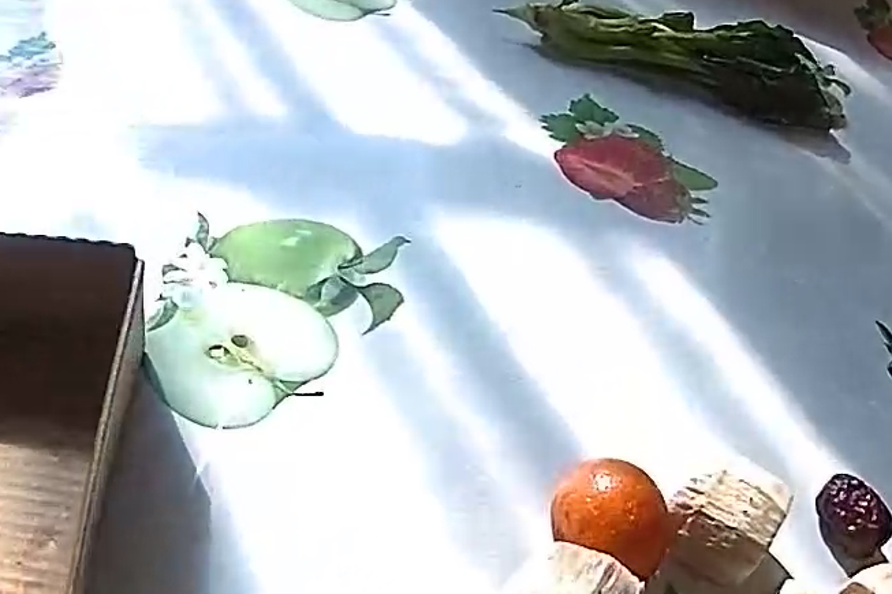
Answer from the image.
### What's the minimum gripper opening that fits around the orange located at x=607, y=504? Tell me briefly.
Width-wise, the orange located at x=607, y=504 comes in at 31 mm.

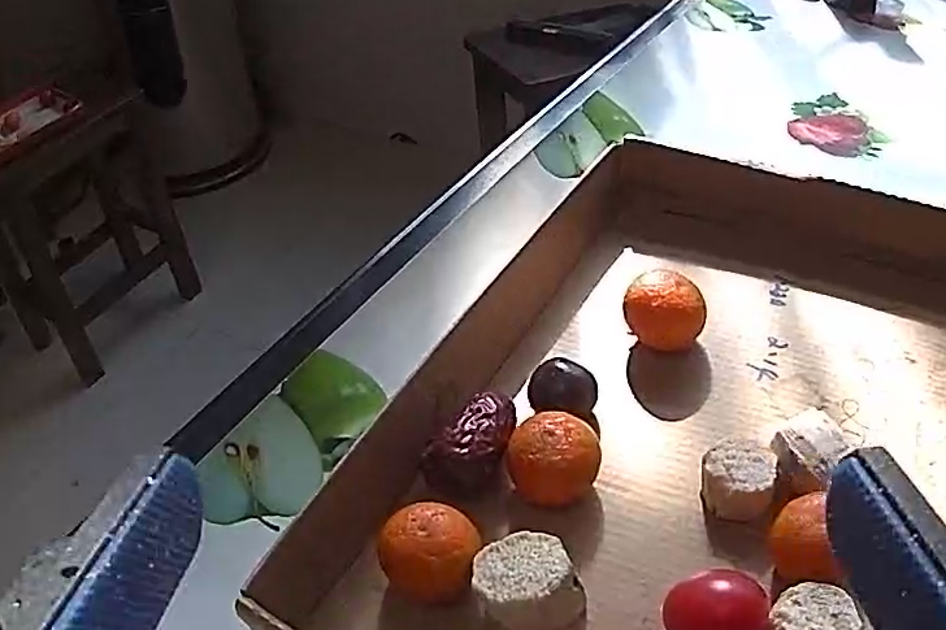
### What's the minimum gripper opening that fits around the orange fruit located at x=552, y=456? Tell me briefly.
Width-wise, the orange fruit located at x=552, y=456 comes in at 33 mm.

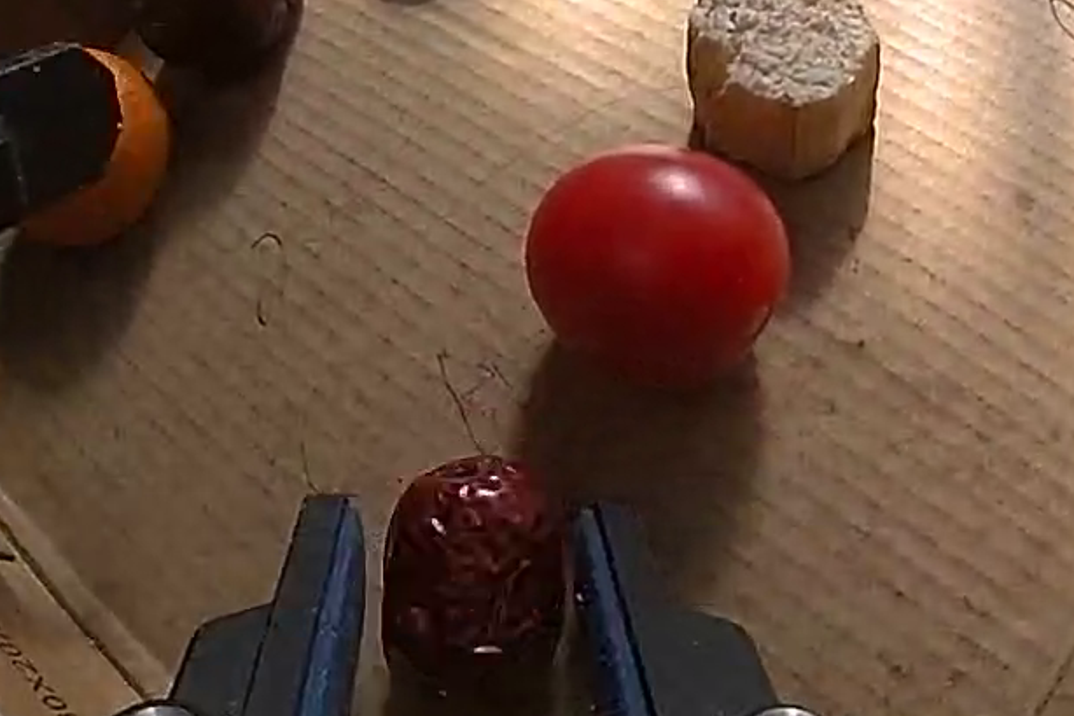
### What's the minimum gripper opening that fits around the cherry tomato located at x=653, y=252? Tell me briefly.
Width-wise, the cherry tomato located at x=653, y=252 comes in at 31 mm.

